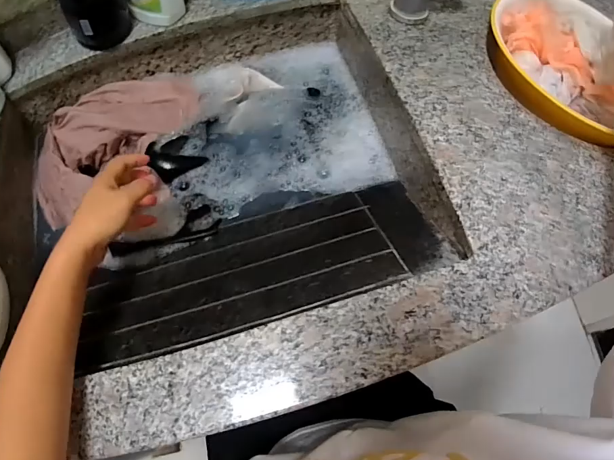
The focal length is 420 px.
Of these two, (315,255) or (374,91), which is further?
(374,91)

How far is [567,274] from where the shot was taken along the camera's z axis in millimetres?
366

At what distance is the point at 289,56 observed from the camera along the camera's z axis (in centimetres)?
59.5

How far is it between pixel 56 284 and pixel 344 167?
36.6 centimetres

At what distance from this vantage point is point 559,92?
17.80 inches

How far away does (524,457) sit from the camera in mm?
202

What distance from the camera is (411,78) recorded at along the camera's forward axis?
446mm

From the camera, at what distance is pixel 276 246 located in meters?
0.461

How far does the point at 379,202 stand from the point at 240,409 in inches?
11.37

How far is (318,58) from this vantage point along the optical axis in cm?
59.4

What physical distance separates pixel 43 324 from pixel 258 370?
182mm

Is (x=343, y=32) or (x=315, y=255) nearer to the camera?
(x=315, y=255)

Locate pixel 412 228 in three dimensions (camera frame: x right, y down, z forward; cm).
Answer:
(11.4, -0.2, 44.6)

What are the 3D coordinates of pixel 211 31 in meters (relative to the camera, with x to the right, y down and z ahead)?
(-0.135, -0.271, 0.516)

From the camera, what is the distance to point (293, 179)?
0.523 meters

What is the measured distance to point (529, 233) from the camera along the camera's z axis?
380mm

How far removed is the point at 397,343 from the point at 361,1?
0.433 meters

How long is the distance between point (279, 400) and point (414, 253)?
197 mm

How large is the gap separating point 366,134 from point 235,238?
0.223 meters

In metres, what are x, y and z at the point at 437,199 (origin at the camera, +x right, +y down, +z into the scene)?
(0.141, -0.034, 0.438)
